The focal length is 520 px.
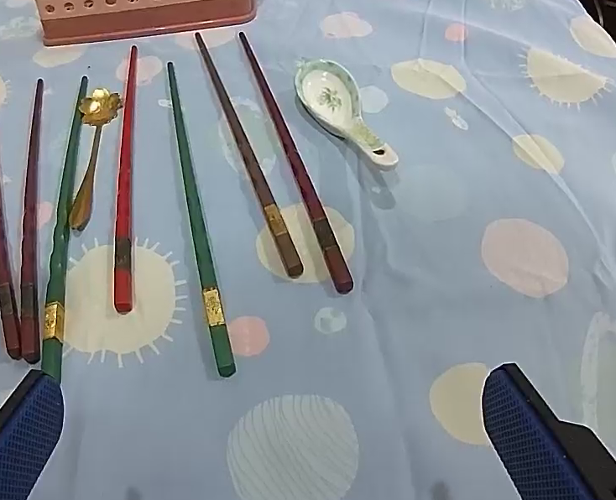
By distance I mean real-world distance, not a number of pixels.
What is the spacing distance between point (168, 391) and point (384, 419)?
8.5 centimetres

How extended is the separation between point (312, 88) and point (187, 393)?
0.20 m

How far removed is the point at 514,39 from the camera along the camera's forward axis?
360mm

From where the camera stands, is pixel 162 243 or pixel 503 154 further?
pixel 503 154

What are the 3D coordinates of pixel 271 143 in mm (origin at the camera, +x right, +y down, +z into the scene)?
(-21, -61, 295)

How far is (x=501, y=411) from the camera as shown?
0.345ft

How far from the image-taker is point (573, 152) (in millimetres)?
290

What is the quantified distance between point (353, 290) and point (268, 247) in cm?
4.6

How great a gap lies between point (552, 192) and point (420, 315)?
4.57 inches

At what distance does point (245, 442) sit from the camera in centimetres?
18.4

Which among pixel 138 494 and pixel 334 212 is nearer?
pixel 138 494

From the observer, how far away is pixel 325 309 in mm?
224

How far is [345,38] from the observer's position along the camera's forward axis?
37.3 cm

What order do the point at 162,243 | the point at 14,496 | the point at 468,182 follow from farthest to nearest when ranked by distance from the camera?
the point at 468,182 → the point at 162,243 → the point at 14,496

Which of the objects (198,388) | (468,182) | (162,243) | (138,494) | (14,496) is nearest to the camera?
(14,496)

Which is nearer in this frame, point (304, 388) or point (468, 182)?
point (304, 388)

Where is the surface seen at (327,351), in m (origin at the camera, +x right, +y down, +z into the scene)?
(0.008, 0.041, 0.210)

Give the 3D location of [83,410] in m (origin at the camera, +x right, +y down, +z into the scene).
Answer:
(-0.089, 0.066, 0.189)

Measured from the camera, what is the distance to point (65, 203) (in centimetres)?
25.8

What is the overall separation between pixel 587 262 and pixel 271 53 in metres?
0.25

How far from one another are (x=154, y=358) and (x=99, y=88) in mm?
220

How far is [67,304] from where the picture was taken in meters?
0.22

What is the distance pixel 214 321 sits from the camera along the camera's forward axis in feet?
0.70
